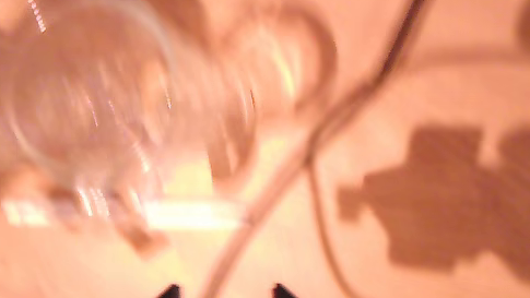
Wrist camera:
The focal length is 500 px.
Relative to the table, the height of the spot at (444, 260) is 0 inches.
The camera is 10 inches above the table.
